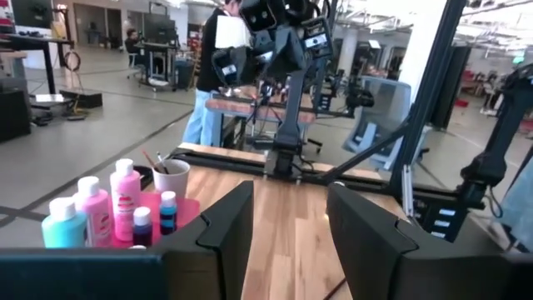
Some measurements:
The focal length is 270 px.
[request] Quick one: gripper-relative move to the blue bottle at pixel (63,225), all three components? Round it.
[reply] left by 28 cm, then down by 16 cm, then forward by 20 cm
